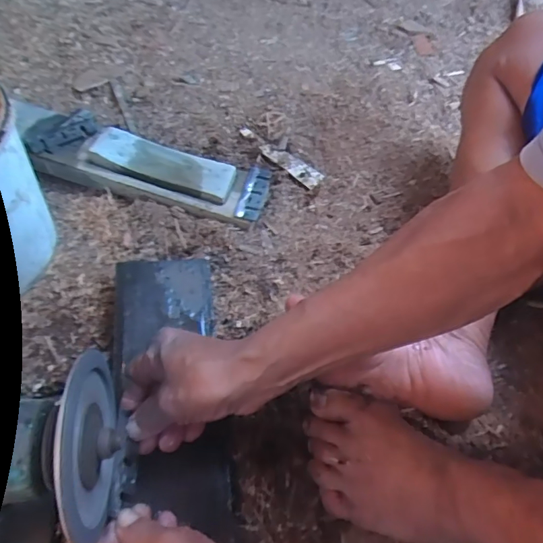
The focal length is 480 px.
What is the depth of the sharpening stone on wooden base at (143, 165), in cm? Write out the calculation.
Edges: (16, 126), (266, 200)
Physical size ≈ 33.3 cm
Apparent size = sqrt((266 - 16)^2 + (200 - 126)^2) = 261 px
Distance from the camera = focal length * physical size / apparent size = 480 * 33.3 / 261 = 61.2 cm
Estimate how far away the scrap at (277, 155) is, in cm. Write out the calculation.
Edges: (240, 129), (318, 185)
Physical size ≈ 13.5 cm
Apparent size = sqrt((318 - 240)^2 + (185 - 129)^2) = 96 px
Distance from the camera = focal length * physical size / apparent size = 480 * 13.5 / 96 = 67.5 cm
